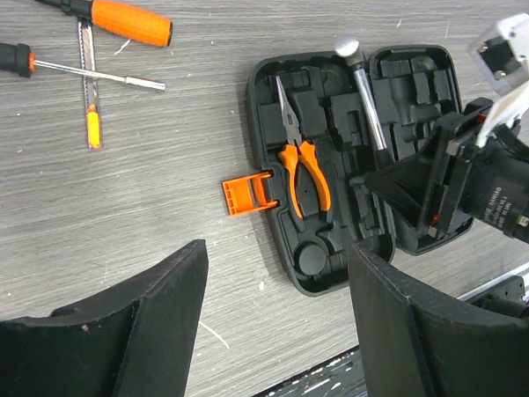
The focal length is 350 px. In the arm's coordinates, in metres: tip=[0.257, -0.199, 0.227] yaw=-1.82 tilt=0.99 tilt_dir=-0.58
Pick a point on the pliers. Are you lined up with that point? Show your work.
Pliers: at (297, 150)
Where the gripper would land if lowered vertically: (182, 230)
Gap right in the picture: about 0.114 m
Gap up in the picture: about 0.085 m
Picture right, in the arm's axes = (cos(yaw), sin(yaw)) = (cos(-1.82), sin(-1.82)) = (-0.247, -0.969)
Picture up, in the arm's axes = (-sin(yaw), cos(yaw)) = (0.969, -0.247)
Move = gap right * picture right + gap up * picture up = 0.114 * (-0.247, -0.969) + 0.085 * (0.969, -0.247) = (0.054, -0.131) m
Target = tip + move = (0.257, -0.199) + (0.054, -0.131) = (0.311, -0.330) m
Length of the move = sqrt(0.054^2 + (-0.131)^2) = 0.142 m
Lined up (within 0.02 m)? 0.142 >= 0.02, so no
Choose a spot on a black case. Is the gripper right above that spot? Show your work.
Black case: at (414, 77)
Where the gripper would land if lowered vertically: (182, 230)
Gap right in the picture: about 0.275 m
Gap up in the picture: about 0.192 m
Picture right, in the arm's axes = (cos(yaw), sin(yaw)) = (cos(-1.82), sin(-1.82)) = (-0.247, -0.969)
Picture up, in the arm's axes = (-sin(yaw), cos(yaw)) = (0.969, -0.247)
Move = gap right * picture right + gap up * picture up = 0.275 * (-0.247, -0.969) + 0.192 * (0.969, -0.247) = (0.118, -0.314) m
Target = tip + move = (0.257, -0.199) + (0.118, -0.314) = (0.375, -0.513) m
Length of the move = sqrt(0.118^2 + (-0.314)^2) = 0.335 m
Lined up (within 0.02 m)? 0.335 >= 0.02, so no
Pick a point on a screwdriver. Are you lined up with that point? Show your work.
Screwdriver: at (18, 60)
Where the gripper would land if lowered vertically: (182, 230)
Gap right in the picture: about -0.130 m
Gap up in the picture: about 0.132 m
Picture right, in the arm's axes = (cos(yaw), sin(yaw)) = (cos(-1.82), sin(-1.82)) = (-0.247, -0.969)
Picture up, in the arm's axes = (-sin(yaw), cos(yaw)) = (0.969, -0.247)
Move = gap right * picture right + gap up * picture up = -0.130 * (-0.247, -0.969) + 0.132 * (0.969, -0.247) = (0.160, 0.093) m
Target = tip + move = (0.257, -0.199) + (0.160, 0.093) = (0.417, -0.106) m
Length of the move = sqrt(0.160^2 + 0.093^2) = 0.185 m
Lined up (within 0.02 m)? 0.185 >= 0.02, so no
